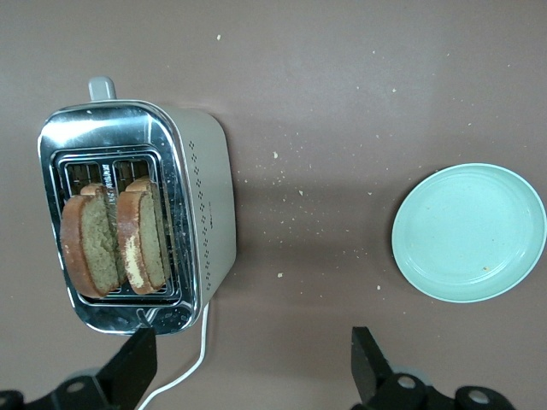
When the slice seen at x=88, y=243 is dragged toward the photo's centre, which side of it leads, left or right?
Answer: right
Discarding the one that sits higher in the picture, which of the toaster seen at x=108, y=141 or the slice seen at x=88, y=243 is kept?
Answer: the slice
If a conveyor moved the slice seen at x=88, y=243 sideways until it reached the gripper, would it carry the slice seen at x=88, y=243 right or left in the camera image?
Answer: right
